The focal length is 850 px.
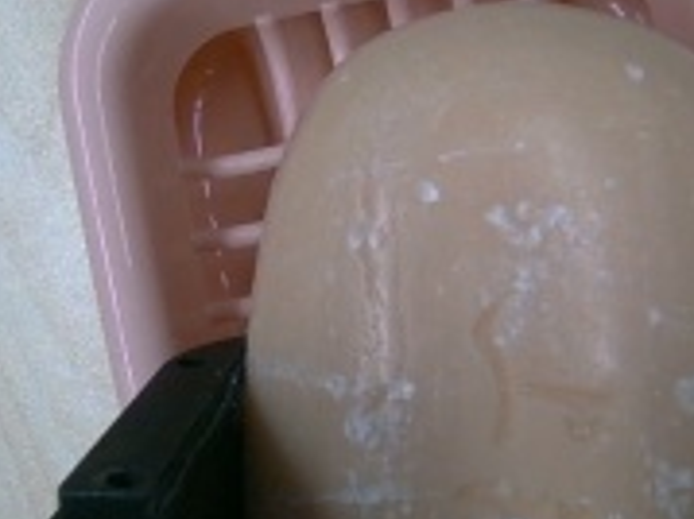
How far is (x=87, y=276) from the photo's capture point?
13.9 centimetres

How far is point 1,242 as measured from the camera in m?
0.14

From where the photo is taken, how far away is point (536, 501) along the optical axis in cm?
6.6

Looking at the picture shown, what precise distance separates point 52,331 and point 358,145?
0.273ft

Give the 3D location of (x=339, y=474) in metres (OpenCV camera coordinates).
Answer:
(-0.001, 0.018, 0.071)

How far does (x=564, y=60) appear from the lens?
74 mm

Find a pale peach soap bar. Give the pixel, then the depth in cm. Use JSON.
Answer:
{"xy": [513, 257], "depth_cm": 6.9}

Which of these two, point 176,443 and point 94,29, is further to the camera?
point 94,29

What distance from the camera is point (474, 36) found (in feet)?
0.25

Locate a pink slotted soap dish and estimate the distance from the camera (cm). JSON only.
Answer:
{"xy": [126, 102], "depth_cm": 10.6}

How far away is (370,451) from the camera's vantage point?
70 millimetres

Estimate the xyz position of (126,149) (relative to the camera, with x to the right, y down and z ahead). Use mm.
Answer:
(-26, -13, 106)

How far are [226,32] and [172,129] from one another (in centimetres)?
1.8

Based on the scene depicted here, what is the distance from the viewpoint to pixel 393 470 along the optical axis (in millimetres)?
69

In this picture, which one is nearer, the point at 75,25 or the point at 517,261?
the point at 517,261

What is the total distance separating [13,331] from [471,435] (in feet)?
0.32

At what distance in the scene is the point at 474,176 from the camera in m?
0.07
